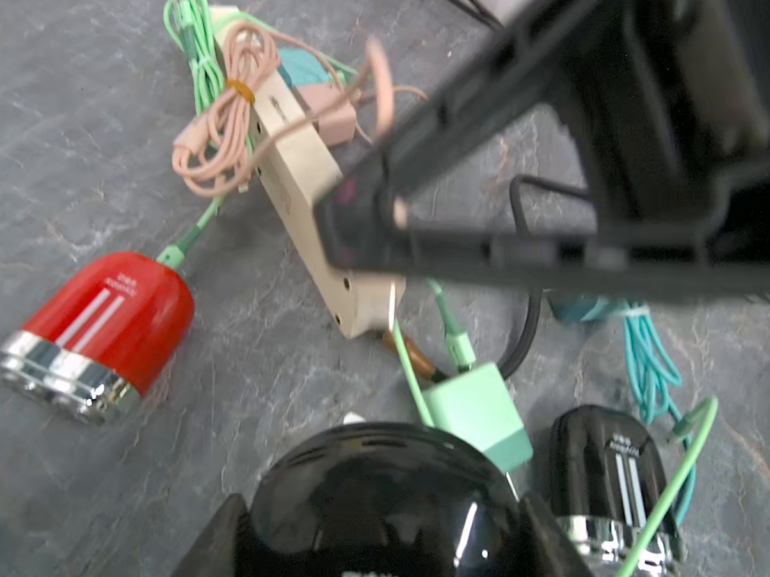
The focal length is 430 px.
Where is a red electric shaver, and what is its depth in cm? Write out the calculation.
Position in the image: (88, 355)
Opposite edges: (59, 291), (150, 387)
Span in the image = sqrt((150 - 59)^2 + (387 - 291)^2) = 132 px
Real span ≈ 5.5 cm
Distance from the camera = focal length * real span / span in the image = 430 * 5.5 / 132 = 17.9 cm
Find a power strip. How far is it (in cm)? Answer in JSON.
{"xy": [297, 172], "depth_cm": 23.6}
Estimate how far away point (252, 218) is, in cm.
26.8
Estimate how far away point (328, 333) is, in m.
0.237
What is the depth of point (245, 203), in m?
0.273
